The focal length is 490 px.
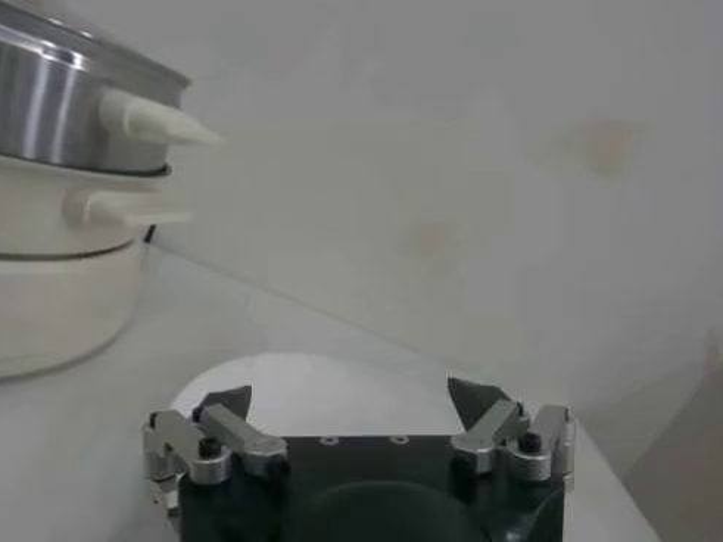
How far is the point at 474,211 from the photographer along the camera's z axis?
613 mm

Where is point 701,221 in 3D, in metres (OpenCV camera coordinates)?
(0.389, -0.056, 0.581)

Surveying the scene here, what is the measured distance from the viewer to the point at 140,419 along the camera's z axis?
32.1cm

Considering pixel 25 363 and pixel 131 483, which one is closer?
pixel 131 483

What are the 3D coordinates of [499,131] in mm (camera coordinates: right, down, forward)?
(163, -165, 591)

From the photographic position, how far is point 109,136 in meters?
0.287

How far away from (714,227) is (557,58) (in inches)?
10.42

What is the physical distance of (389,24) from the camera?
58.5cm

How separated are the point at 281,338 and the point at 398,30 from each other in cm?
38.7

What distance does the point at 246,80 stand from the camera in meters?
0.623

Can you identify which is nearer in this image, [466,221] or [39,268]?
[39,268]

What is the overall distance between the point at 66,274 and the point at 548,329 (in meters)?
0.543

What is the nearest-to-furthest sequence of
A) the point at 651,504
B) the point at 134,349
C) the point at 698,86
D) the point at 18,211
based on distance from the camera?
the point at 18,211, the point at 134,349, the point at 698,86, the point at 651,504

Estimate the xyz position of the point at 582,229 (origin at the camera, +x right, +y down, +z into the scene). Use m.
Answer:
(0.263, -0.050, 0.601)

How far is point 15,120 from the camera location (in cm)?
24.5

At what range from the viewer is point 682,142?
567mm

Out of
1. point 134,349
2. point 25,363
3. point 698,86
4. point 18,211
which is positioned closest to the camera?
point 18,211

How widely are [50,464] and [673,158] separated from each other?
65.4 cm

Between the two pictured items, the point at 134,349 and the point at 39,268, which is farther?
the point at 134,349

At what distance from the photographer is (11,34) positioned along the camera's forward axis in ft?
0.765

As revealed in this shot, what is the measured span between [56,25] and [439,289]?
49.6 cm

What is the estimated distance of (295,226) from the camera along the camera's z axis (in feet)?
2.126

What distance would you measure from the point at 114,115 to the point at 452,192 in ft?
1.386
